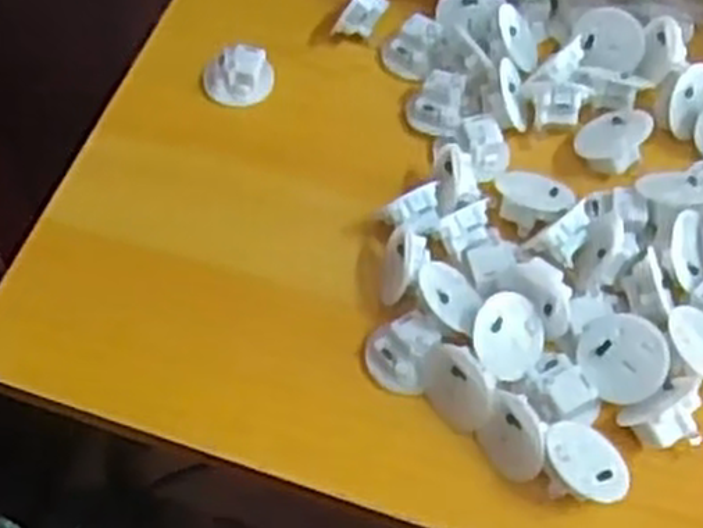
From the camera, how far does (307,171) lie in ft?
1.59

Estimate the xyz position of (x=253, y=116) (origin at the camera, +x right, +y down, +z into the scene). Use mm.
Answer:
(-46, -69, 501)

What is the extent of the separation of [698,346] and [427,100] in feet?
0.51

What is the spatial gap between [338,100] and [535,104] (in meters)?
0.09

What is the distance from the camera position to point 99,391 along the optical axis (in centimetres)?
43.2

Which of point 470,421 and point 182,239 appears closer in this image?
point 470,421

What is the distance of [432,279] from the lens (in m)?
0.42

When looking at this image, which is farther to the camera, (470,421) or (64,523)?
(64,523)

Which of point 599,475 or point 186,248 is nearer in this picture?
point 599,475

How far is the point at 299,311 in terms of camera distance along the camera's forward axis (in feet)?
1.50

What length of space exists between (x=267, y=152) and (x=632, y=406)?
0.640 ft

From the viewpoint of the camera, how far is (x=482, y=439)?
1.344ft

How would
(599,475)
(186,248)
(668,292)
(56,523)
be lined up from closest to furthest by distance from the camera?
1. (599,475)
2. (668,292)
3. (186,248)
4. (56,523)

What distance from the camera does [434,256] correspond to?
445 millimetres

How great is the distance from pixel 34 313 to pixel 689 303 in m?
0.27

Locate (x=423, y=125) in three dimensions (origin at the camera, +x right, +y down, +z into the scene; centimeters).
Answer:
(3.2, -6.2, 48.5)

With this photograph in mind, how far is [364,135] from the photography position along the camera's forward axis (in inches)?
19.32

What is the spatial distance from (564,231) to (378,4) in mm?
149

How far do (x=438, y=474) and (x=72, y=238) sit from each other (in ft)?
0.63

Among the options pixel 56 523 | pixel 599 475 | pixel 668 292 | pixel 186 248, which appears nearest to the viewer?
pixel 599 475

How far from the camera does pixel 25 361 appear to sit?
43.5cm

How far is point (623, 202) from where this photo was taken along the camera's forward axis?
1.462 feet

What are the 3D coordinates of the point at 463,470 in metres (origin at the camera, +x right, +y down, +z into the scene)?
(0.041, 0.077, 0.408)
